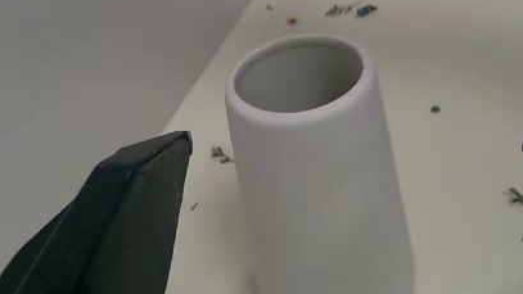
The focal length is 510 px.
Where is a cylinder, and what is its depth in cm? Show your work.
Location: (325, 271)
Opposite edges: (244, 206), (397, 180)
Apparent size = sqrt((397 - 244)**2 + (206 - 180)**2) = 155 px
Actual size ~ 6.3 cm
Distance = focal length * actual size / apparent size = 510 * 6.3 / 155 = 20.7 cm
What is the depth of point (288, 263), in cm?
20.3
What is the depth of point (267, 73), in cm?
20.1
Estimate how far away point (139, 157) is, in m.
0.081
